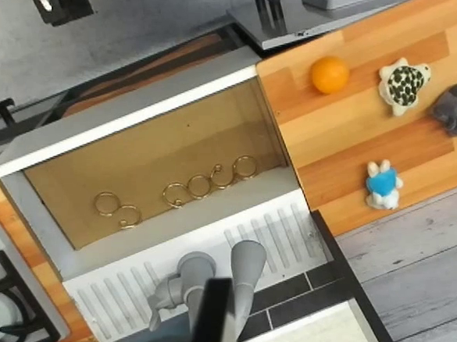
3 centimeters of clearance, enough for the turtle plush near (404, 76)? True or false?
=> False.
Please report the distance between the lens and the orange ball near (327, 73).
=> 68 centimeters.
